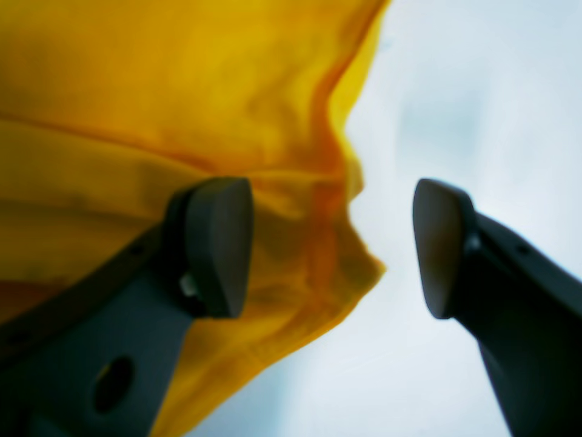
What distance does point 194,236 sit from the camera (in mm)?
78

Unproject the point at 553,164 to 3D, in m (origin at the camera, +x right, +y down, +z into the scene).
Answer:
(0.160, -0.033, 0.185)

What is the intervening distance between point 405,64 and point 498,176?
0.279 ft

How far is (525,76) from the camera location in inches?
6.92

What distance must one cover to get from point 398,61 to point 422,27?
0.87 inches

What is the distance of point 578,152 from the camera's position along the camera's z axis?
0.607ft

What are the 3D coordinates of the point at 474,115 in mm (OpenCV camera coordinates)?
(104, -59, 177)

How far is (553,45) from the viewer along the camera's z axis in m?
0.175

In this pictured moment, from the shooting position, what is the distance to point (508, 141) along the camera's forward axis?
181mm

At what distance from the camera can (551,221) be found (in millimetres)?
190

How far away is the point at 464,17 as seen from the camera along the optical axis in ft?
0.552

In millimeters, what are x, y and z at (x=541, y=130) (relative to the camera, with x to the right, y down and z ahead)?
(149, -52, 181)

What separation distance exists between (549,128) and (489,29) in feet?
0.227

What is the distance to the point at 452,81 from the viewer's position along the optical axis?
0.173 metres

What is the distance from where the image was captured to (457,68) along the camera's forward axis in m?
0.173

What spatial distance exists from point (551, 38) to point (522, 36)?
0.064ft
